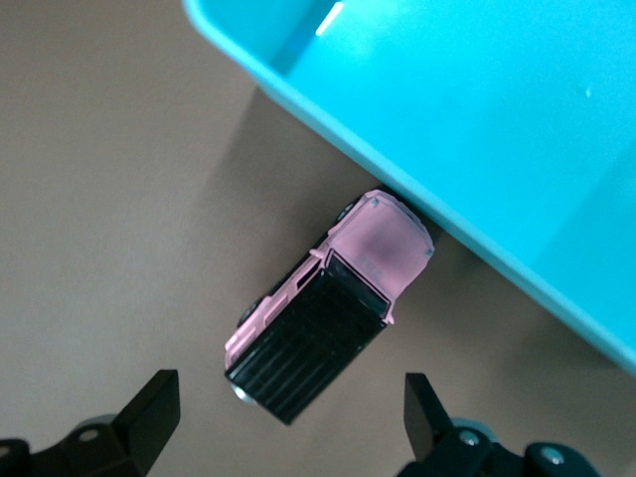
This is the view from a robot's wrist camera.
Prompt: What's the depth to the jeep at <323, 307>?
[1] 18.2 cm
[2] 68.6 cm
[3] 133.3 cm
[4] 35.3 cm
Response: [1]

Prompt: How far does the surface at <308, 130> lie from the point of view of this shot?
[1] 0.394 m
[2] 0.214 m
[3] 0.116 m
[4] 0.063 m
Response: [2]

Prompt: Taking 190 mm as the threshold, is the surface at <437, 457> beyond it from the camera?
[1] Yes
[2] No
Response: [2]

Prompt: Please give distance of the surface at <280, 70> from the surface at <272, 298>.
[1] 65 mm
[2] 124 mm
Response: [2]

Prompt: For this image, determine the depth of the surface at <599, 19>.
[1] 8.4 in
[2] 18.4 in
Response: [1]

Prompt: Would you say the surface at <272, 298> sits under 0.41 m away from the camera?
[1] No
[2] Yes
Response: [2]

